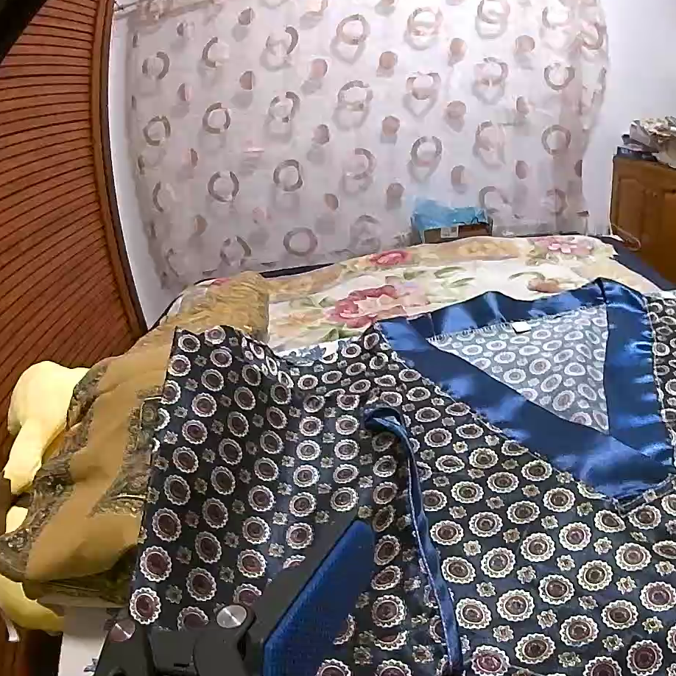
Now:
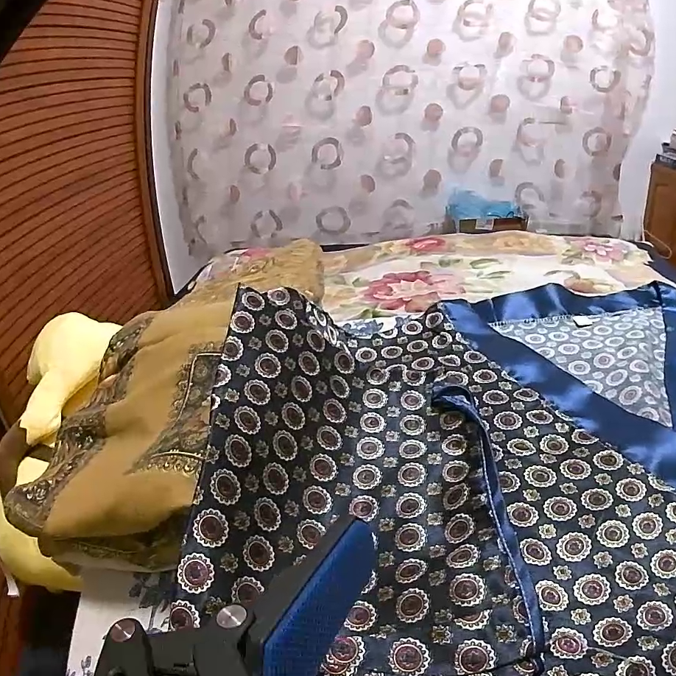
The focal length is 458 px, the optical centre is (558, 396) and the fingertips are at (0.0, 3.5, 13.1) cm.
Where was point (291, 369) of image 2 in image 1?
[227, 406]
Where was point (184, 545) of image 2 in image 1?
[134, 581]
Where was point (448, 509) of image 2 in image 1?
[376, 531]
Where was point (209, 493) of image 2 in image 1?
[152, 531]
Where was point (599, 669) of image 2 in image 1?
out of view
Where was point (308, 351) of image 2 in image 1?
[243, 386]
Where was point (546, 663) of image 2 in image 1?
out of view
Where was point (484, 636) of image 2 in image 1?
[402, 656]
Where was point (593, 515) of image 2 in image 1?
[519, 528]
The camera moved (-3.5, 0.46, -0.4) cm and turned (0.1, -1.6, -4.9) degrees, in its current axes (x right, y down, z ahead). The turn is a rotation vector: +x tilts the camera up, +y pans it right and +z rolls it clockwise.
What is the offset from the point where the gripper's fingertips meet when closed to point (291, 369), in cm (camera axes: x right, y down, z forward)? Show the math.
Match in image 1: (227, 406)
Lens distortion: too large to triangulate
Depth by eye ≈ 21.2 cm
Right of the camera ≈ -14.2 cm
Down from the camera ≈ -1.5 cm
From the fingertips = (right, down, depth) − fingertips = (-14.2, -1.5, 21.2) − (0.0, 3.5, 13.1) = (-14.2, -5.0, 8.1) cm
Is that point where the fingertips would close? no
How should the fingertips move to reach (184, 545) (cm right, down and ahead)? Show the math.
Match in image 1: (134, 581)
Lens distortion: too large to triangulate
Depth by eye ≈ 11.8 cm
Right of the camera ≈ -13.7 cm
Down from the camera ≈ 5.4 cm
From the fingertips = (right, down, depth) − fingertips = (-13.7, 5.4, 11.8) − (0.0, 3.5, 13.1) = (-13.7, 1.9, -1.3) cm
Is that point where the fingertips would close? no
